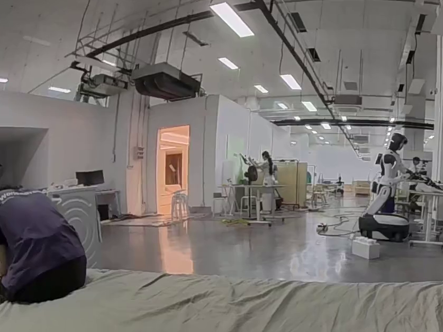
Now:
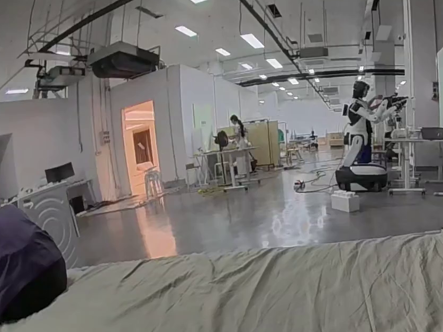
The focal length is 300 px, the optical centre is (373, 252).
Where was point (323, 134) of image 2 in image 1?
[349, 181]
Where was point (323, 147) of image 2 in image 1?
[348, 194]
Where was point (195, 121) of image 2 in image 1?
[227, 152]
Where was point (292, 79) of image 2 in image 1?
[325, 123]
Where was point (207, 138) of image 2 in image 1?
[237, 171]
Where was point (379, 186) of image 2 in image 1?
[400, 237]
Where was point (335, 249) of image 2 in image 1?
[354, 288]
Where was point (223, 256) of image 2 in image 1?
[243, 281]
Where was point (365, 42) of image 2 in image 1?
[398, 94]
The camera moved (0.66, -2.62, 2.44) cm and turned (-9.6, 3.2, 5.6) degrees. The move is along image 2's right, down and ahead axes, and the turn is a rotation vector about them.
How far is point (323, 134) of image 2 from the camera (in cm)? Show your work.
Match in image 1: (349, 181)
Lens distortion: too large to triangulate
Estimated depth ≈ 653.7 cm
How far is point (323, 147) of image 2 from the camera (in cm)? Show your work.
Match in image 1: (348, 194)
Lens distortion: too large to triangulate
Estimated depth ≈ 651.3 cm
